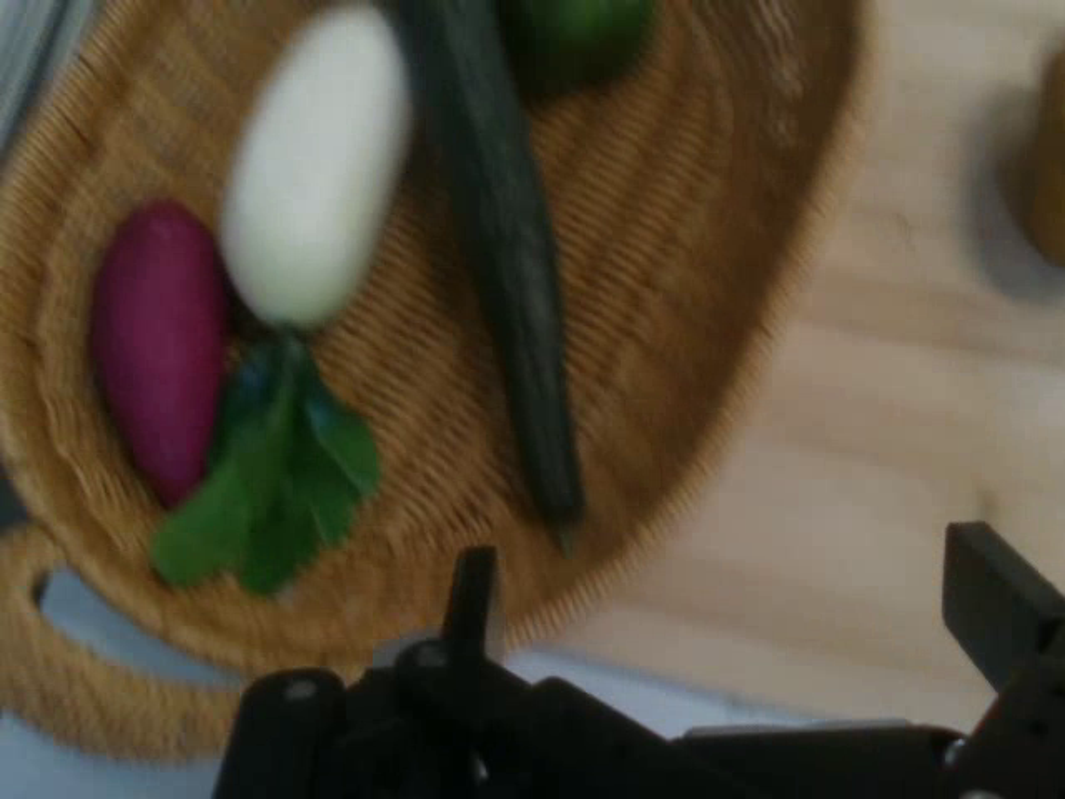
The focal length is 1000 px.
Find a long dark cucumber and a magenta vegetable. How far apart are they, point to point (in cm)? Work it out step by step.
Long dark cucumber: pixel (500, 250), depth: about 36.1 cm
Magenta vegetable: pixel (160, 358), depth: about 35.8 cm
Offset across the image: about 12.6 cm
Depth offset = 36.1 - 35.8 = 0.3 cm
Distance = sqrt(offset across the image^2 + depth offset^2) = sqrt(12.6^2 + 0.3^2) = 12.6 cm
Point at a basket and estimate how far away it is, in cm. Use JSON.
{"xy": [666, 348], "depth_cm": 38.6}
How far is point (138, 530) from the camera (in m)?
0.36
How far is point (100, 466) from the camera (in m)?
0.37
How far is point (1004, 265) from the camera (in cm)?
40.1
